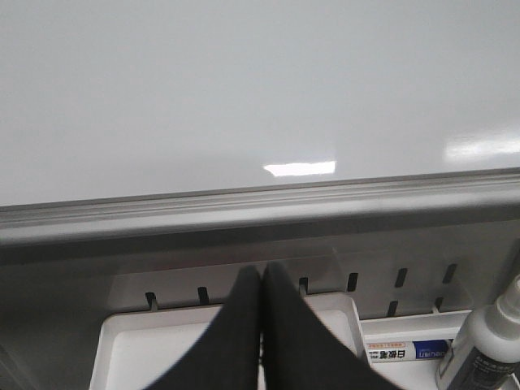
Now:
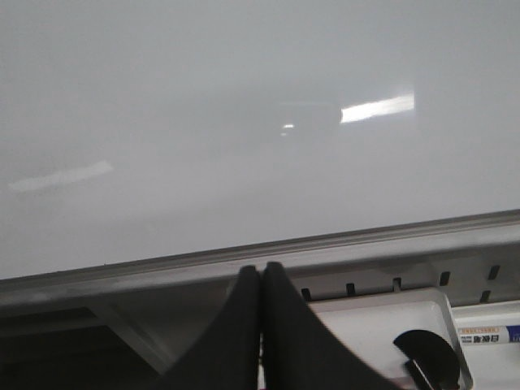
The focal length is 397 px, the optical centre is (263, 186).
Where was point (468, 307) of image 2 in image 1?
[375, 320]
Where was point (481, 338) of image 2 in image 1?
[387, 353]
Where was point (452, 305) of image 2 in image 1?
[359, 317]
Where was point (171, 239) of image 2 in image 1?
[29, 182]
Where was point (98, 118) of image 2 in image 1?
out of view
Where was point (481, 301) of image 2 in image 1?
[388, 314]
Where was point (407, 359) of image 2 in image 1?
hidden
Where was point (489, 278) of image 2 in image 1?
[396, 285]
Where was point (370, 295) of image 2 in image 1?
hidden
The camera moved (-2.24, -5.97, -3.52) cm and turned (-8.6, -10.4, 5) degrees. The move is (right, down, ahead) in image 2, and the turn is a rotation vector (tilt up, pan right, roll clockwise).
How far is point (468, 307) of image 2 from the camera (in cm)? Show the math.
Same point in image 1: (375, 320)
Lens distortion: small
Corrected for the turn = (375, 320) rotated by (8.6, 10.4, -5) degrees = (461, 250)
Parallax in y = 250 - 307 = -57 px
Pixels from centre = 250 - 186 = 64 px
Depth = (focal length · move down - pixels from centre · move ahead) / parallax = (397 · (-5.97) - 64 · (-3.52)) / (-57) = (-2370.09 - (-225.28)) / (-57) = -2144.81 / (-57) = 37.6 cm
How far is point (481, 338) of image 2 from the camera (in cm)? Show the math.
Same point in image 1: (387, 353)
Lens distortion: small
Corrected for the turn = (387, 353) rotated by (8.6, 10.4, -5) degrees = (476, 282)
Parallax in y = 282 - 338 = -56 px
Pixels from centre = 282 - 186 = 96 px
Depth = (focal length · move down - pixels from centre · move ahead) / parallax = (397 · (-5.97) - 96 · (-3.52)) / (-56) = (-2370.09 - (-337.92)) / (-56) = -2032.17 / (-56) = 36.3 cm
